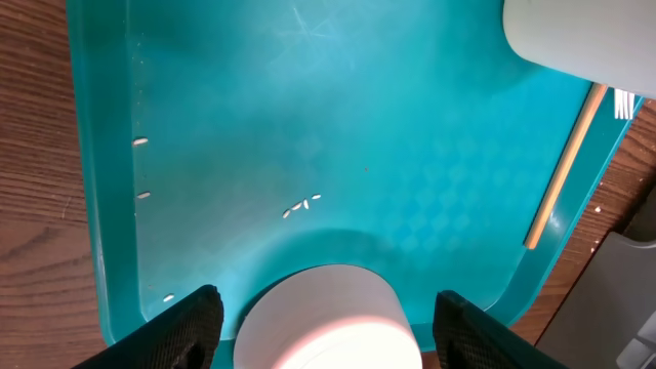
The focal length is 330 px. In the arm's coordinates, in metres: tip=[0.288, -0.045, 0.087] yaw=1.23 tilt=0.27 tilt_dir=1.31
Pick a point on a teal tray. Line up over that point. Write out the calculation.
Teal tray: pixel (370, 103)
Where the gripper would land: (281, 176)
Offset right in the picture ≈ 0.049 m
Offset up in the picture ≈ 0.036 m
Picture right, in the arm's axes = (cos(yaw), sin(yaw)) = (cos(1.23), sin(1.23)) = (0.334, 0.942)
Picture up, in the arm's axes = (-sin(yaw), cos(yaw)) = (-0.942, 0.334)
Move = offset right · picture right + offset up · picture up = 0.049 · (0.334, 0.942) + 0.036 · (-0.942, 0.334) = (-0.018, 0.058) m
Goal = tip + move = (0.288, -0.045) + (-0.018, 0.058) = (0.270, 0.013) m
Length of the move = √((-0.018)² + 0.058²) = 0.061 m
Lined up before the move (within 0.02 m)? 0.061 ≥ 0.02, so no
